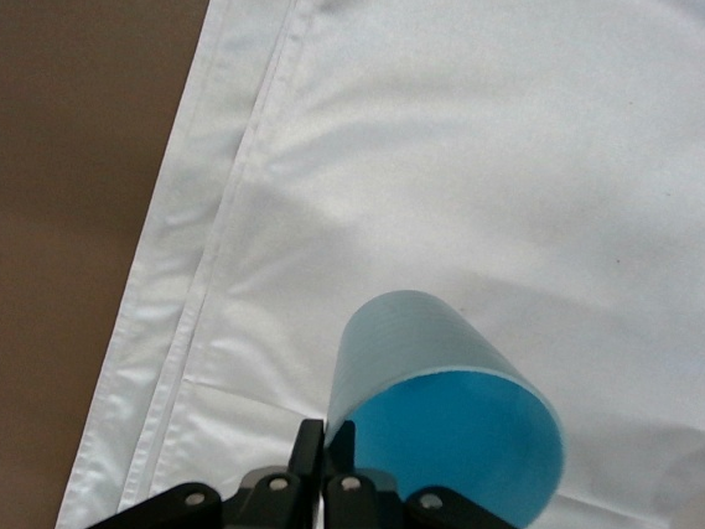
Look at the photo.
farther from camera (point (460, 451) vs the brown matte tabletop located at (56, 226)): The brown matte tabletop located at (56, 226).
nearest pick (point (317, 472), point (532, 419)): Point (317, 472).
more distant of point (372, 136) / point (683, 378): Point (683, 378).
